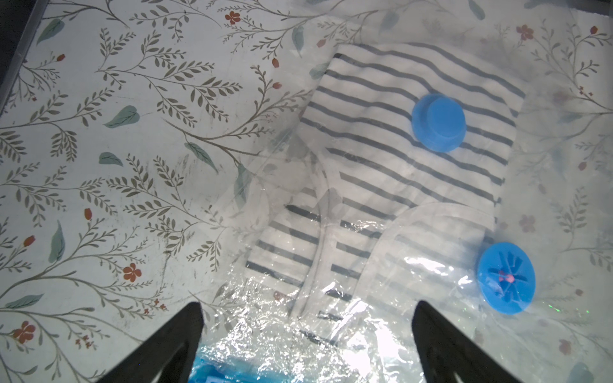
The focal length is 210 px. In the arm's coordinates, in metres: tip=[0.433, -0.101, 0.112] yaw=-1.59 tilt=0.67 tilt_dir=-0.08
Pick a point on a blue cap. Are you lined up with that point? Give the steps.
Blue cap: at (438, 122)
Going straight down, the gripper lands at: (301, 275)
Error right in the picture: about 0.128 m
Error up in the picture: about 0.127 m
Picture right, in the arm's axes = (cos(yaw), sin(yaw)) = (cos(-1.59), sin(-1.59)) = (-0.019, -1.000)
Picture up, in the arm's axes = (-sin(yaw), cos(yaw)) = (1.000, -0.019)
Move = error right * picture right + error up * picture up = 0.128 * (-0.019, -1.000) + 0.127 * (1.000, -0.019) = (0.125, -0.130) m
Goal = tip + move = (0.433, -0.101) + (0.125, -0.130) = (0.558, -0.231) m
Length of the move = sqrt(0.125^2 + (-0.130)^2) = 0.180 m
Lined up (within 0.02 m)? 0.180 >= 0.02, so no
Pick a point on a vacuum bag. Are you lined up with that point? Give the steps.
Vacuum bag: at (382, 215)
Going straight down, the gripper lands at: (301, 275)
Error right in the picture: about 0.074 m
Error up in the picture: about 0.047 m
Picture right, in the arm's axes = (cos(yaw), sin(yaw)) = (cos(-1.59), sin(-1.59)) = (-0.019, -1.000)
Picture up, in the arm's axes = (-sin(yaw), cos(yaw)) = (1.000, -0.019)
Move = error right * picture right + error up * picture up = 0.074 * (-0.019, -1.000) + 0.047 * (1.000, -0.019) = (0.046, -0.075) m
Goal = tip + move = (0.433, -0.101) + (0.046, -0.075) = (0.479, -0.176) m
Length of the move = sqrt(0.046^2 + (-0.075)^2) = 0.088 m
Lined up (within 0.02 m)? 0.088 >= 0.02, so no
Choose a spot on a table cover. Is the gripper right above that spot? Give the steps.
Table cover: at (99, 166)
Going straight down, the gripper lands at: (301, 275)
Error right in the picture: about -0.186 m
Error up in the picture: about 0.091 m
Picture right, in the arm's axes = (cos(yaw), sin(yaw)) = (cos(-1.59), sin(-1.59)) = (-0.019, -1.000)
Picture up, in the arm's axes = (-sin(yaw), cos(yaw)) = (1.000, -0.019)
Move = error right * picture right + error up * picture up = -0.186 * (-0.019, -1.000) + 0.091 * (1.000, -0.019) = (0.095, 0.184) m
Goal = tip + move = (0.433, -0.101) + (0.095, 0.184) = (0.528, 0.083) m
Length of the move = sqrt(0.095^2 + 0.184^2) = 0.207 m
Lined up (within 0.02 m)? 0.207 >= 0.02, so no
